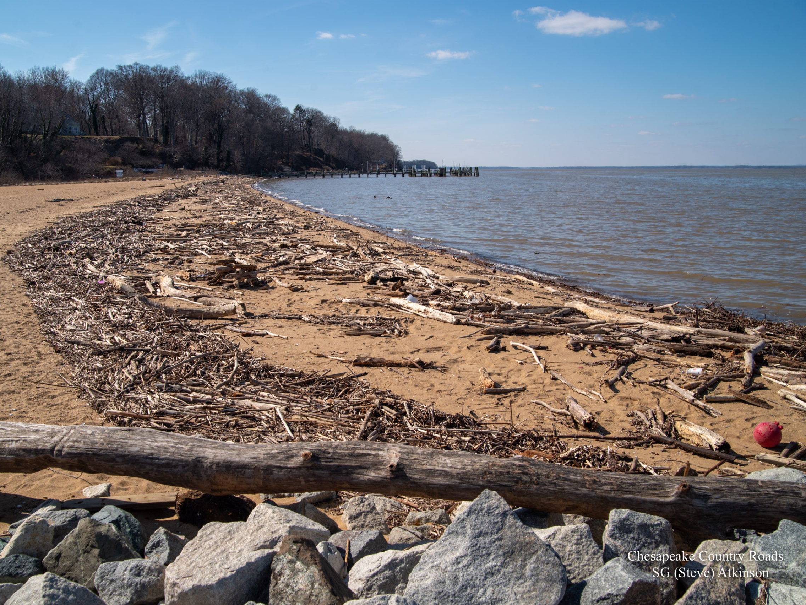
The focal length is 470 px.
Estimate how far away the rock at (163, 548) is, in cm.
273.8
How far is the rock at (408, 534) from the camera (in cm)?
290.4
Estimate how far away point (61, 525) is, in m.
2.898
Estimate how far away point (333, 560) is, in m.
2.484
